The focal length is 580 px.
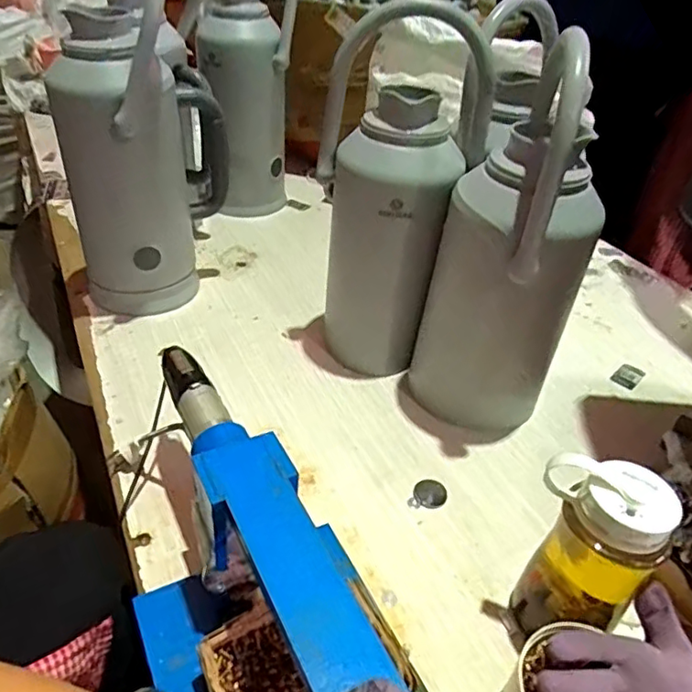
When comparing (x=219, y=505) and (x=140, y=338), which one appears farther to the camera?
(x=140, y=338)

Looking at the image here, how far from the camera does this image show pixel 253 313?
0.902m

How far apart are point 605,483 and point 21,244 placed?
121.0cm

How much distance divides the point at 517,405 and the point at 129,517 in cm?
47.6

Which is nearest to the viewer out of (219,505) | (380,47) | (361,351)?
(219,505)

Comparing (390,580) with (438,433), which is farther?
(438,433)

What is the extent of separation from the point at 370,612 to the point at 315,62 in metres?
1.015

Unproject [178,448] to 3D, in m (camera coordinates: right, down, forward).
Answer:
(-0.204, 0.124, 0.697)

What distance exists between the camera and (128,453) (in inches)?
24.82

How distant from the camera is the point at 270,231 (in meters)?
1.122

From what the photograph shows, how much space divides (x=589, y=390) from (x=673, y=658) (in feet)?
1.368

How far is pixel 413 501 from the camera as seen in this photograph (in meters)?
0.651

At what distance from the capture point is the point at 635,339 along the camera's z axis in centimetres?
93.5

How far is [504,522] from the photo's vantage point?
2.092 ft

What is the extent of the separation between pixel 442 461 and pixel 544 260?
0.265 meters

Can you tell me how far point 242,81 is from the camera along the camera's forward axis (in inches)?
39.97

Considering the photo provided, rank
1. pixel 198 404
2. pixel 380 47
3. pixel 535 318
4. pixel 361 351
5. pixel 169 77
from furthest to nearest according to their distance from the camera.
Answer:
pixel 380 47
pixel 361 351
pixel 169 77
pixel 535 318
pixel 198 404

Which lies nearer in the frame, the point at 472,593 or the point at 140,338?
the point at 472,593

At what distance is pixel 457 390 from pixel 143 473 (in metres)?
0.383

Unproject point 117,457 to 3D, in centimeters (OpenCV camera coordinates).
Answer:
(-26.0, 12.7, 64.9)

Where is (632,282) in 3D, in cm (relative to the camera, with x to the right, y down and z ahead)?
(50.4, -11.2, 105.0)

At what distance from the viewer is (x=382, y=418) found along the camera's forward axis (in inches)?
29.45

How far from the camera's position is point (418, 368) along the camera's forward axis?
778 mm
